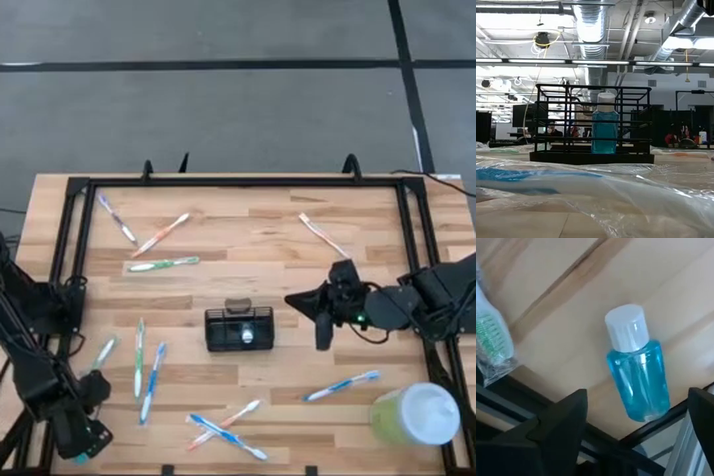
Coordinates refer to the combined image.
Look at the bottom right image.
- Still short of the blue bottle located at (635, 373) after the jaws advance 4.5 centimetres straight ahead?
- No.
